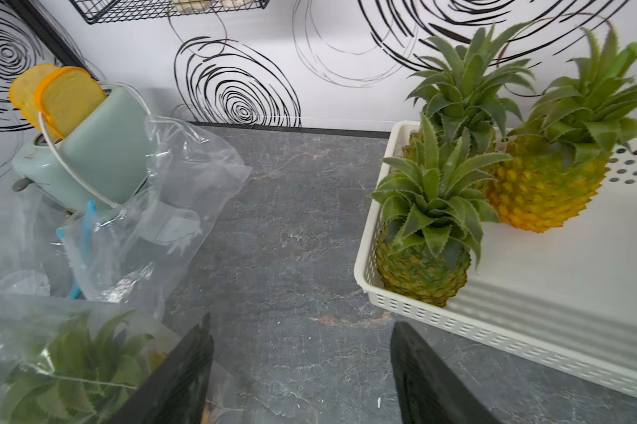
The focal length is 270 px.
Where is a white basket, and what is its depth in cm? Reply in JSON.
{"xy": [583, 297], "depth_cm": 30.8}
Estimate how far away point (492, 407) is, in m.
0.28
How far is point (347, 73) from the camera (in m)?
0.50
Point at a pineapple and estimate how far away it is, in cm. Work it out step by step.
Position in the image: (436, 210)
Endpoints: (373, 191), (481, 227)
Apparent size = √((481 - 373)² + (227 - 191)²) = 114 px
Actual size ≈ 9.3 cm
Depth = focal length × actual size / apparent size = 270 × 9.3 / 114 = 22.0 cm
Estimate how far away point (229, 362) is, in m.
0.36
